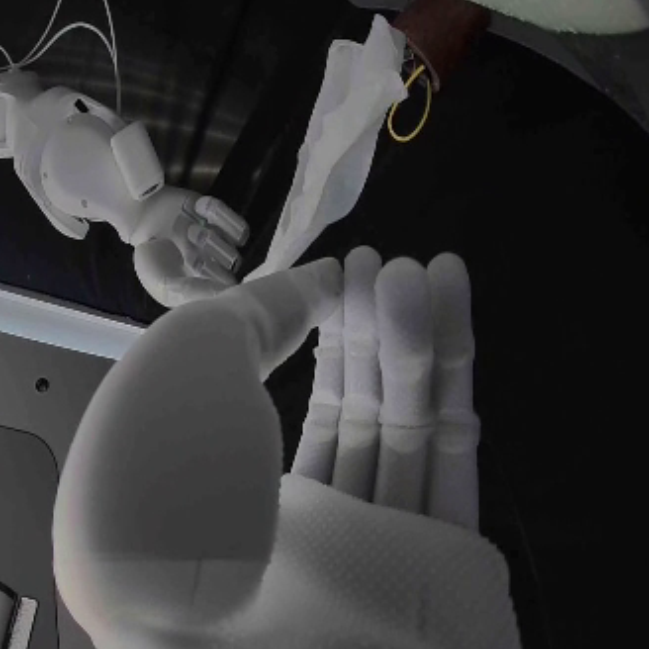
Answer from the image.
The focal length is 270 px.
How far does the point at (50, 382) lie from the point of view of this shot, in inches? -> Looks like 31.4 inches.
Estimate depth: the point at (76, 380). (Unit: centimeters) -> Its depth is about 90.2 centimeters.
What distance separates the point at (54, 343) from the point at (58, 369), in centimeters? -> I get 12.8 centimeters.
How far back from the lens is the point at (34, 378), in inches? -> Roughly 29.1 inches from the viewpoint.
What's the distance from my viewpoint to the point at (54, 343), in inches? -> The point at (54, 343) sits about 34.8 inches away.
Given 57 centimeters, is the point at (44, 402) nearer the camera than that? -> no
